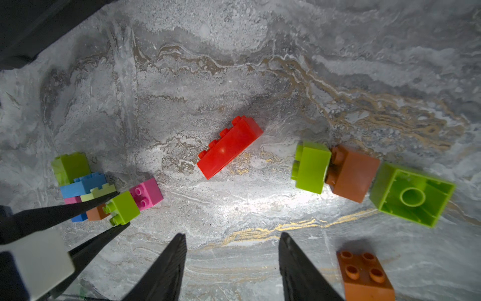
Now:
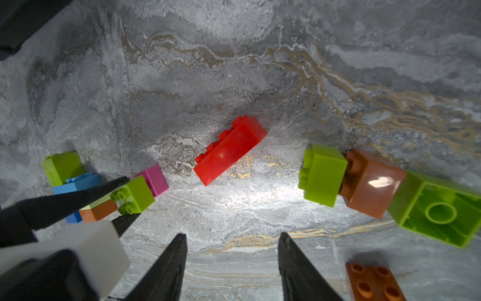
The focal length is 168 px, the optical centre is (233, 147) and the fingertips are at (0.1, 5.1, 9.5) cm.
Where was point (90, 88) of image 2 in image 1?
[101, 93]
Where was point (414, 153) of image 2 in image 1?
[390, 147]
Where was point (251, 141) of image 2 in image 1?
[248, 138]
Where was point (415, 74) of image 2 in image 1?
[387, 79]
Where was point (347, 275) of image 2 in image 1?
[338, 263]
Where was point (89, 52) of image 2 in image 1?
[102, 61]
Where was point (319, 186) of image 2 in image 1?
[308, 176]
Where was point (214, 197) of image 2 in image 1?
[215, 193]
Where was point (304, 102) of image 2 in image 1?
[295, 104]
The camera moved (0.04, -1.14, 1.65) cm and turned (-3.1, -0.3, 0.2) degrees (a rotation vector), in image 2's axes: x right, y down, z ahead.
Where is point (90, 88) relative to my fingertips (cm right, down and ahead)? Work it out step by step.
Match in image 1: (101, 93)
Lens distortion: small
Without the rotation = (101, 93) rotated by (3.1, 0.3, -0.2) degrees = (100, 84)
Shift in x = 100 - 90 = 10 px
Pixels from centre = 100 - 233 = -133 px
Depth = (focal length · move right - pixels from centre · move ahead) / shift = (168 · 0.04 - (-133) · 1.65) / 10 = (6.72 - (-219.45)) / 10 = 226.17 / 10 = 22.6 cm
Right of the camera ≈ -19.3 cm
Down from the camera ≈ -7.4 cm
Offset = (right, down, depth) - fingertips = (-19.3, -7.4, 22.6) - (0.1, 5.1, 9.5) = (-19.4, -12.5, 13.1) cm
If I closed now, would that point be between the fingertips? no
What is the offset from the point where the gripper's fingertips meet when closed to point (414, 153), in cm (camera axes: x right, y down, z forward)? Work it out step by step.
Match in image 1: (390, 147)
Lens distortion: small
Without the rotation = (390, 147) rotated by (3.1, 0.3, -0.2) degrees = (392, 137)
Shift in x = 392 - 414 = -22 px
Pixels from centre = 392 - 233 = 159 px
Depth = (focal length · move right - pixels from centre · move ahead) / shift = (168 · 0.04 - 159 · 1.65) / (-22) = (6.72 - 262.35) / (-22) = -255.63 / (-22) = 11.6 cm
Right of the camera = (x - centre x) · depth / focal length = (414 - 233) · 11.6 / 168 = 12.5 cm
Down from the camera = (y - centre y) · depth / focal length = (153 - 147) · 11.6 / 168 = 0.4 cm
Offset = (right, down, depth) - fingertips = (12.5, 0.4, 11.6) - (0.1, 5.1, 9.5) = (12.4, -4.7, 2.1) cm
If I closed now, would that point be between the fingertips? no
